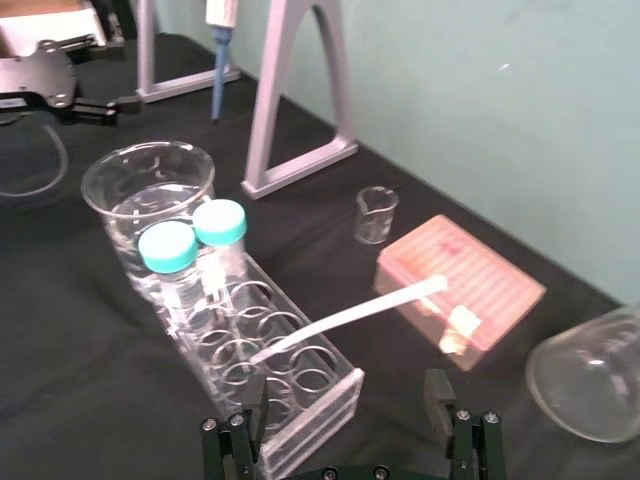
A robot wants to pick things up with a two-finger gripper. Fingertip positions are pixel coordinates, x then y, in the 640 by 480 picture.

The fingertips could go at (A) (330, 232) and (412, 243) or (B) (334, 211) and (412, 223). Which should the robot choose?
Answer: B

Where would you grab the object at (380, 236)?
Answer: [[344, 215], [400, 226]]

